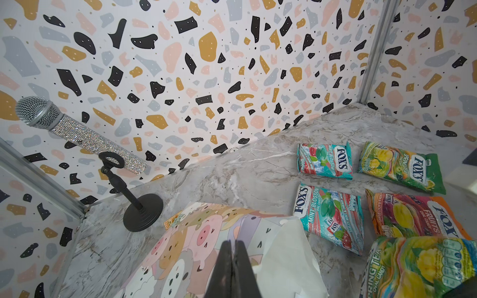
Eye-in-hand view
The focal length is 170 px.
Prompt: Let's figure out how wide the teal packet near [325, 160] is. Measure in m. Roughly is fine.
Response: Approx. 0.15 meters.

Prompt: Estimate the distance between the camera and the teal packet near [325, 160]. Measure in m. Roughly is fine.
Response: Approx. 0.48 meters.

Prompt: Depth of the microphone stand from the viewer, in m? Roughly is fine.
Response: Approx. 0.49 meters.

